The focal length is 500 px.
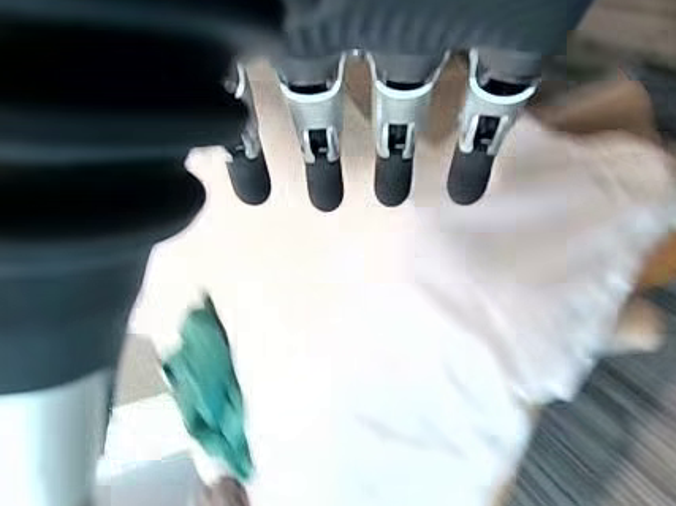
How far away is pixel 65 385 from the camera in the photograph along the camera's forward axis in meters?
0.090

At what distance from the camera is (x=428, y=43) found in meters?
0.083

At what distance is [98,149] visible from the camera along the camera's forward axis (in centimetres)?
6.2

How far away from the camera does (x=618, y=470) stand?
28.71 inches

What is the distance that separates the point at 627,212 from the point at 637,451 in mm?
515

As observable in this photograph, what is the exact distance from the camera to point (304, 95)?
0.152m

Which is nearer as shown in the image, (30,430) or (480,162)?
(30,430)

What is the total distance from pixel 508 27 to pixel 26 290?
80 mm

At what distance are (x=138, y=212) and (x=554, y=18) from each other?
0.069 meters

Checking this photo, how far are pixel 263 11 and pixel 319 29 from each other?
0.044 feet

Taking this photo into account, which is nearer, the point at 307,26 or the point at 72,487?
the point at 307,26

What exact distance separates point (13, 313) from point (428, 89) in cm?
13.1

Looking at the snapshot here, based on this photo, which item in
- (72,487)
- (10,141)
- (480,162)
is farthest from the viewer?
(480,162)

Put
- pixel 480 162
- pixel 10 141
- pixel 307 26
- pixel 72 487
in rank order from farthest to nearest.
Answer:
pixel 480 162 → pixel 72 487 → pixel 307 26 → pixel 10 141

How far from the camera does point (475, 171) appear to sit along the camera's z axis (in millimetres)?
167

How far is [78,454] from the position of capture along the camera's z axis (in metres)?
0.098

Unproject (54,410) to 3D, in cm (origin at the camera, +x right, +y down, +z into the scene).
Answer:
(-5.1, 2.9, 9.0)

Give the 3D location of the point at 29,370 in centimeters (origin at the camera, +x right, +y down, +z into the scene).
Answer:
(-5.2, 2.0, 8.4)

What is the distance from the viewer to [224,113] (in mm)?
72

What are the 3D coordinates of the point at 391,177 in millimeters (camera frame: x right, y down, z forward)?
(24, -34, 228)

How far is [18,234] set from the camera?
0.059 m

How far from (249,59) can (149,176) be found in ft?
0.073
